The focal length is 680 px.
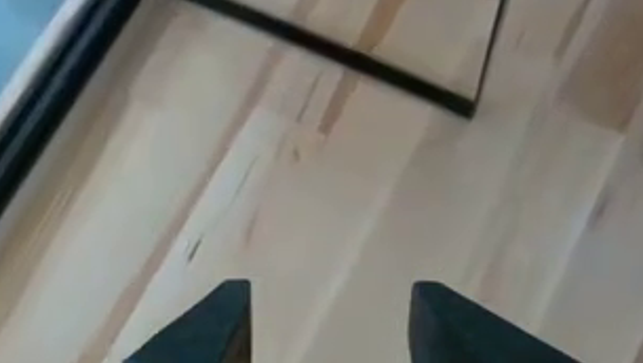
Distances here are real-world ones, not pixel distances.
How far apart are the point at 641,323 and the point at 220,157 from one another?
0.735 ft

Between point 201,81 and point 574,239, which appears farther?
point 201,81

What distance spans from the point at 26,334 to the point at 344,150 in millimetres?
193

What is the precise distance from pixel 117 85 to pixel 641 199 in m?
0.286

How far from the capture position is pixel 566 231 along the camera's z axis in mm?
342

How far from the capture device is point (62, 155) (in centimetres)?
37.7

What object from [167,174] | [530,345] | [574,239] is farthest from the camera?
[167,174]

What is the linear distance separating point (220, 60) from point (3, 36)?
1285 mm

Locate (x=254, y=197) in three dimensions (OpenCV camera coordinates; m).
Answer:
(-0.036, 0.008, 0.360)

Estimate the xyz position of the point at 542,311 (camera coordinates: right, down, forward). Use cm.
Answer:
(10.5, 6.2, 33.1)

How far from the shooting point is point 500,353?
8.0 centimetres

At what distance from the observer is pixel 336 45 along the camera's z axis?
0.382m

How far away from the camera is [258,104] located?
14.87 inches

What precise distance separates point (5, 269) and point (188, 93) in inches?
5.46

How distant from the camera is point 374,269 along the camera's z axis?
34.4 centimetres

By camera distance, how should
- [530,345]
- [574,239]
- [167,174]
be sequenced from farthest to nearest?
[167,174]
[574,239]
[530,345]

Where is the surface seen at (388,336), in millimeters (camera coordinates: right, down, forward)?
(32, 75, 332)

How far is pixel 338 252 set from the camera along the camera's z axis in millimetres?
348

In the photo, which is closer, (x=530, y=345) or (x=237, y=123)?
(x=530, y=345)

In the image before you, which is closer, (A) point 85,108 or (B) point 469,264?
(B) point 469,264

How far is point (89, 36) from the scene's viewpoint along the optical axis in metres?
0.385

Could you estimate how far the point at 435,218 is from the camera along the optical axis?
1.147 ft

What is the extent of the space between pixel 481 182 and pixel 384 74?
0.078m
